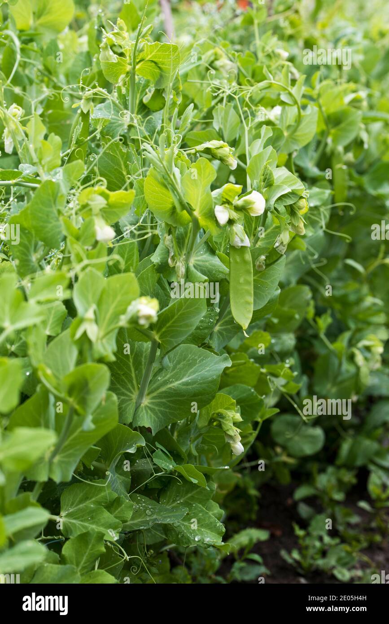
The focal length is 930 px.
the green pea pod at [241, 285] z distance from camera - 73.2 centimetres
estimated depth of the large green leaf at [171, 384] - 74.3 centimetres
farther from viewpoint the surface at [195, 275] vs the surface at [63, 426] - the surface at [195, 275]
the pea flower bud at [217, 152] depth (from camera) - 74.3 centimetres
